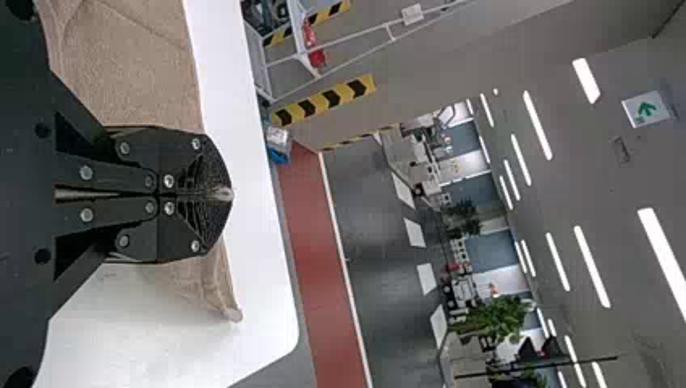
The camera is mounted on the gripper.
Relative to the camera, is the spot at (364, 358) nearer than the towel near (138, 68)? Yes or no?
No
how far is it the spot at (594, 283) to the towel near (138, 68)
About 6.55 m
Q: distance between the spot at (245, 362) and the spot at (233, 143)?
About 0.32 m
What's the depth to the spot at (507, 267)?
About 13.11 m
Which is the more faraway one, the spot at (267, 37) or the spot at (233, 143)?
The spot at (267, 37)
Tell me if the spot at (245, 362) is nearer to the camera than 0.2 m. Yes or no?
No
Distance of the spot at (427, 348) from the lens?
About 5.32 m
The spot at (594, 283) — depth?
About 5.34 m
